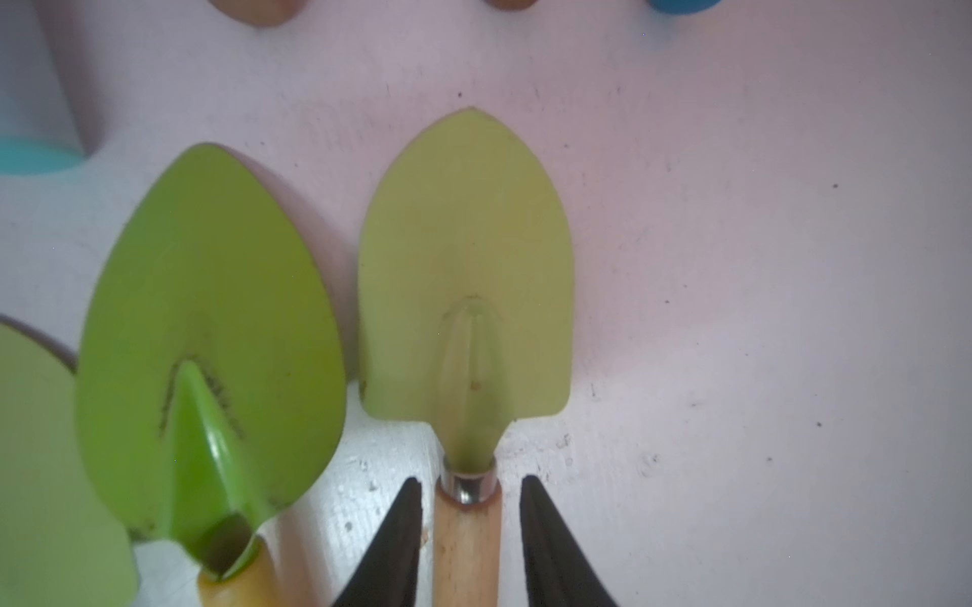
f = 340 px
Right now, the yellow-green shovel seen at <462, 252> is 6.8 centimetres from the gripper tips.
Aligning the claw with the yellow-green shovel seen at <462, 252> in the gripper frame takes 0.3 centimetres to the left and 5.2 centimetres up.
